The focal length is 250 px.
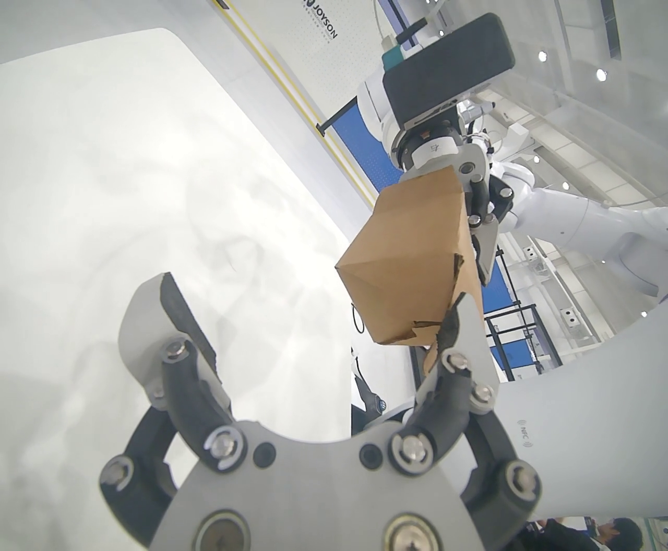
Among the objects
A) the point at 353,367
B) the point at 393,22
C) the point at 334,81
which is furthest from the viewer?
the point at 334,81

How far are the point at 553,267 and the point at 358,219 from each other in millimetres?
4460

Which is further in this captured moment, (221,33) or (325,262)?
(221,33)

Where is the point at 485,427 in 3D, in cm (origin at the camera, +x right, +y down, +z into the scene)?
(5.0, 4.4, 7.2)

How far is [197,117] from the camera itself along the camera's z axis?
379 mm

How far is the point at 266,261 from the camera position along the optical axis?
39.5 cm

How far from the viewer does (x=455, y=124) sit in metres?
0.224

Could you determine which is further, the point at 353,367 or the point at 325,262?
the point at 353,367

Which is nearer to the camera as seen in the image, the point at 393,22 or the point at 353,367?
the point at 353,367

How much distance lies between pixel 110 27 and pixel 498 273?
198.61 inches

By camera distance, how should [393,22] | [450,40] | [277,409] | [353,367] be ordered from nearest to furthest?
[450,40] < [277,409] < [353,367] < [393,22]

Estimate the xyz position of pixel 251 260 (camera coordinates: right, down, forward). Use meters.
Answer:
(-0.100, -0.030, 0.369)

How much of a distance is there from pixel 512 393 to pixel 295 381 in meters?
0.366

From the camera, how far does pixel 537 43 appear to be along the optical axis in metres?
3.907

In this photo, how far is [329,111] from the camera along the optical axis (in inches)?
105.30

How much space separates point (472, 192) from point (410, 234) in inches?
3.39

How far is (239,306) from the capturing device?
12.66 inches

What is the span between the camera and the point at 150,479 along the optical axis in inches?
2.49

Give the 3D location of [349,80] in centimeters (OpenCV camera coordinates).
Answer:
(30.3, -200.3, 242.7)

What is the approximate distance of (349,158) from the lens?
3116mm

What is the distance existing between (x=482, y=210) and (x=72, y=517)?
356 millimetres

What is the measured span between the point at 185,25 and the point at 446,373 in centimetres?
246.7

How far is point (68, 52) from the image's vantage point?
0.239 metres
